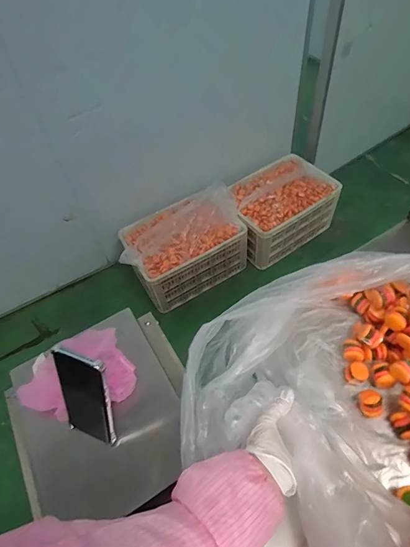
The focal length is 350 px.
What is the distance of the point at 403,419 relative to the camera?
474mm

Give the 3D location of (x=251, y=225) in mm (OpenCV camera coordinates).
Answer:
(204, -207, 1512)

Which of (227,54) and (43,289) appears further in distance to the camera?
(43,289)

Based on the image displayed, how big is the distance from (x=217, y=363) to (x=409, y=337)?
11.11 inches

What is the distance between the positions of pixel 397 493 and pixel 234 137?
1.49 meters

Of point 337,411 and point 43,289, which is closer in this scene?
point 337,411

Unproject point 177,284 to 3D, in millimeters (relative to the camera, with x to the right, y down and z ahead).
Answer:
(-116, 49, 1483)

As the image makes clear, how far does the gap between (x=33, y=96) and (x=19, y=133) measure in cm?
16.9

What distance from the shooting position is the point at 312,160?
1795mm

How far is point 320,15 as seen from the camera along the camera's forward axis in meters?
1.32

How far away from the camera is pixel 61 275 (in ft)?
5.56

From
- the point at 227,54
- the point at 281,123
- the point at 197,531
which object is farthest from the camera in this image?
the point at 281,123

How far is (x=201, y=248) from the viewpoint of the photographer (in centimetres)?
143.6

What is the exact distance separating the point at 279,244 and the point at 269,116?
2.002 ft

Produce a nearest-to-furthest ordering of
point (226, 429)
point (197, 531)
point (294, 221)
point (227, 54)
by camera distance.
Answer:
point (197, 531), point (226, 429), point (227, 54), point (294, 221)

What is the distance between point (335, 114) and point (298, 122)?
0.17m

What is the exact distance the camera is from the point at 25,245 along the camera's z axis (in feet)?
4.55

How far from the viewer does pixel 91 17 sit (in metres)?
0.70

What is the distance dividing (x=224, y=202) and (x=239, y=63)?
0.54 metres

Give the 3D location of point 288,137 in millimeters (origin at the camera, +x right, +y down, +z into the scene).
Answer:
(427, -694, 1776)

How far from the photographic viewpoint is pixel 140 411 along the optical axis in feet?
2.02

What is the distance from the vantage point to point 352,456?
0.43m

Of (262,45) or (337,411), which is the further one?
(262,45)
